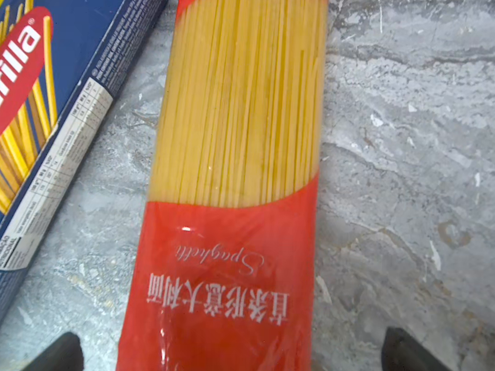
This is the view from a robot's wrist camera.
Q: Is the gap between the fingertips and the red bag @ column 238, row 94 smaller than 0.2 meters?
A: yes
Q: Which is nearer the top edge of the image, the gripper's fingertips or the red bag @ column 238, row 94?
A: the red bag @ column 238, row 94
